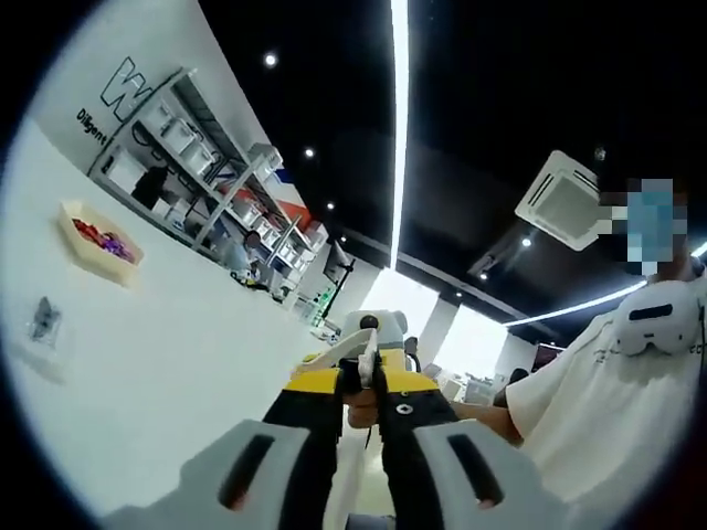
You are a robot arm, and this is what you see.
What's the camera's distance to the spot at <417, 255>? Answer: That's 507.0 cm.
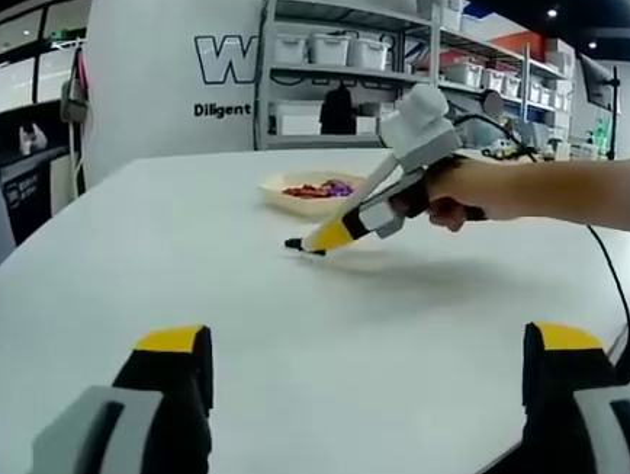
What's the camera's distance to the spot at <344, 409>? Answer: That's 16.8 cm.
